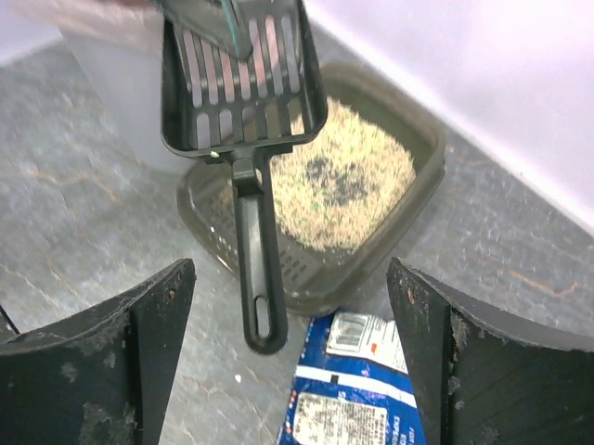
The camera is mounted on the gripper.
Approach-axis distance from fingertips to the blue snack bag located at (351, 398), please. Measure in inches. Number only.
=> 0.6
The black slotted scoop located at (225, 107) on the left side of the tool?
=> Yes.
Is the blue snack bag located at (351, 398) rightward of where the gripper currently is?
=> Yes.
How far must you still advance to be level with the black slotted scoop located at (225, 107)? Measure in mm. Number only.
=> 138
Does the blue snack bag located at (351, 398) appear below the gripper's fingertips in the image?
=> Yes.
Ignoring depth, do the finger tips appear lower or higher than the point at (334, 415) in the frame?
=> Higher.
